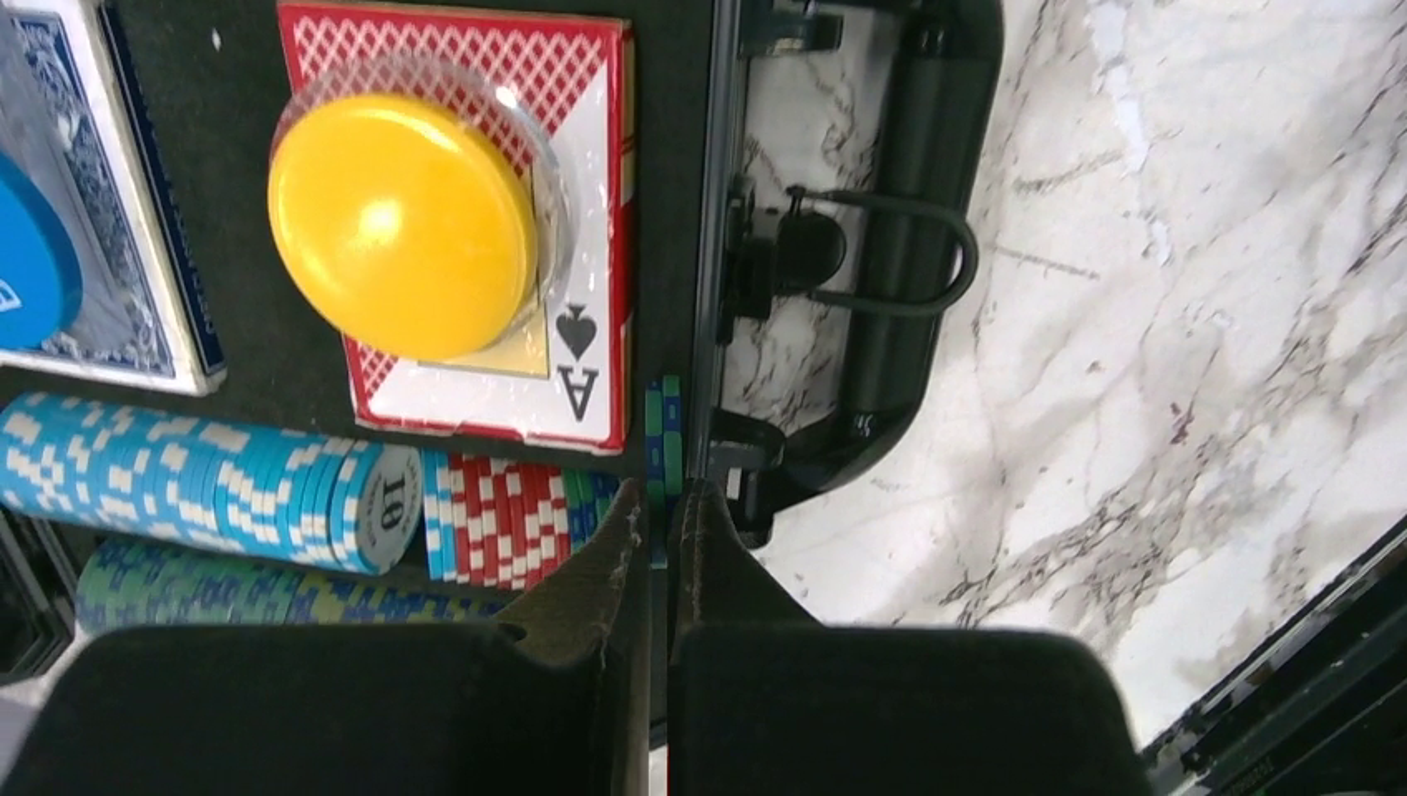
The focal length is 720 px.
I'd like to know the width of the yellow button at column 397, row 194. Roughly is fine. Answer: 2 inches
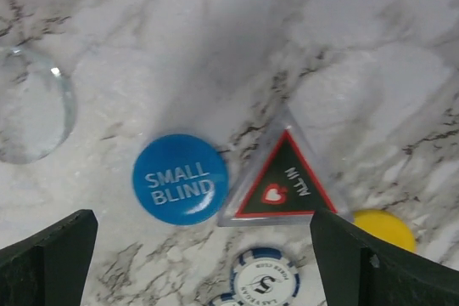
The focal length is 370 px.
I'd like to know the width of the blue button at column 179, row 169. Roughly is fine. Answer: 2 inches
